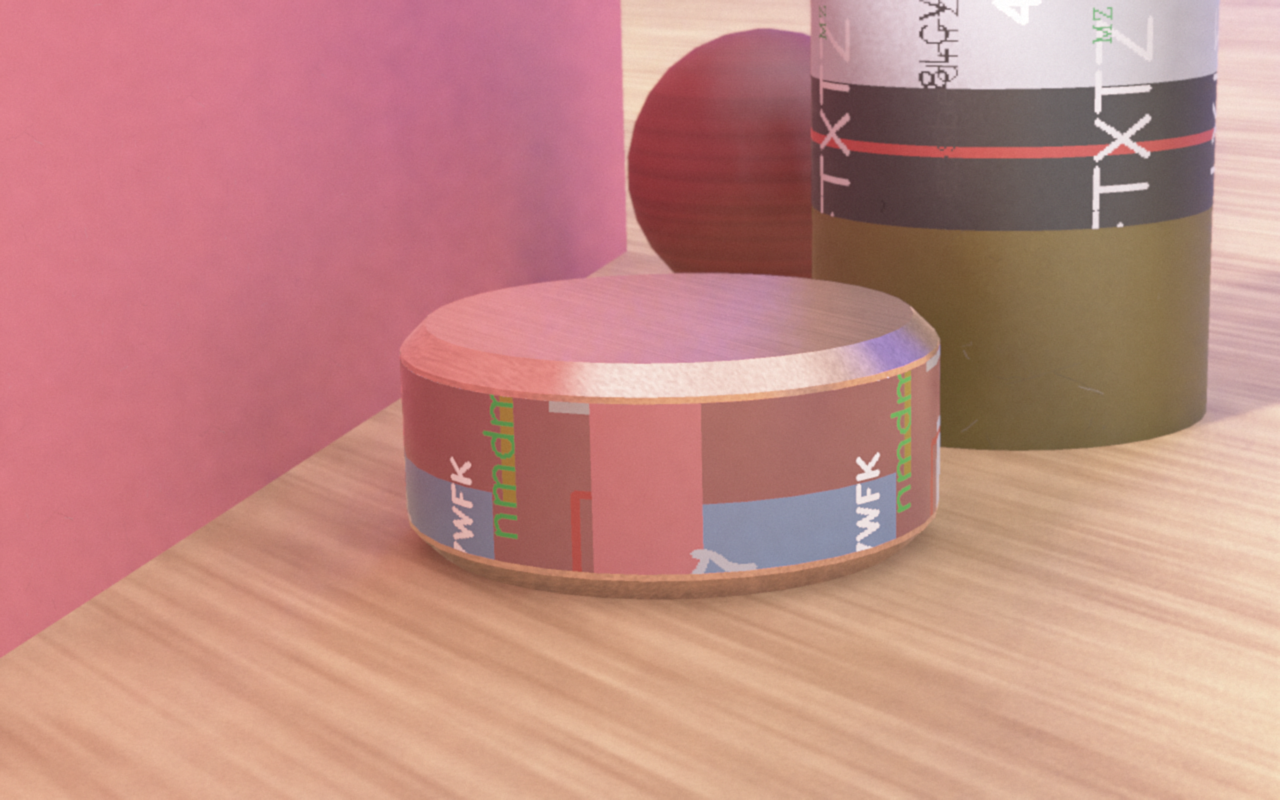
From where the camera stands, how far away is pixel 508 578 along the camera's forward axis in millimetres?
344

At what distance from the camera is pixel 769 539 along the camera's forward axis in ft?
1.093

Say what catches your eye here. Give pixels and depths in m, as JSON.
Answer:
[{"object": "ball", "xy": [728, 158], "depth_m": 0.528}]

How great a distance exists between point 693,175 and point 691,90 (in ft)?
0.068

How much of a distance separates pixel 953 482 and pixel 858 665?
97 mm

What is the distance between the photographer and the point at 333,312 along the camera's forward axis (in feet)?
1.429

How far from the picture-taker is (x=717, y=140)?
529mm

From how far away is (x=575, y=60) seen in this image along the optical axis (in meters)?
0.595

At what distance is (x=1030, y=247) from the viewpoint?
41.0cm

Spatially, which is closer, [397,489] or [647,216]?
[397,489]

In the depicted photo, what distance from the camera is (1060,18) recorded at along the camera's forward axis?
401mm

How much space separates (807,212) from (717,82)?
0.037 m

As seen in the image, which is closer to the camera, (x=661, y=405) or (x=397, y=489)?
(x=661, y=405)

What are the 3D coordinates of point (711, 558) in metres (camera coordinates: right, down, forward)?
(0.010, 0.023, 0.332)

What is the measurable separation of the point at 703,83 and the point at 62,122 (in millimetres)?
229

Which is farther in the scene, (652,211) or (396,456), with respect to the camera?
(652,211)

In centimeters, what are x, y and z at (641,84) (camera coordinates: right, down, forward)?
(0.1, -16.1, 118.6)

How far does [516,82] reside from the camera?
54.6 centimetres
